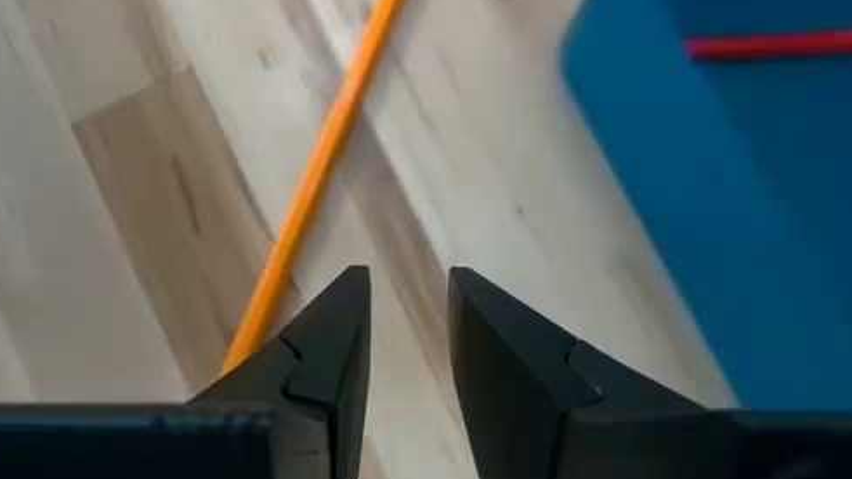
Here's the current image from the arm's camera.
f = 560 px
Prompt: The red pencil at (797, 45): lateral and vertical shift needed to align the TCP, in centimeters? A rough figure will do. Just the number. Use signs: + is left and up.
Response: (-14, 4)

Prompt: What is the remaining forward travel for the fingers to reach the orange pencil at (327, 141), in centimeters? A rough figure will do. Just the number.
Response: 8

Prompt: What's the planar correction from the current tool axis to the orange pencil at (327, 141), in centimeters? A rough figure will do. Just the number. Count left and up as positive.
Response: (2, 1)

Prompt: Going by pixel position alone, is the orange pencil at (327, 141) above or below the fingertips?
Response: above

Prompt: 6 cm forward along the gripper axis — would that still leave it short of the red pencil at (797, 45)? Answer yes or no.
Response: yes

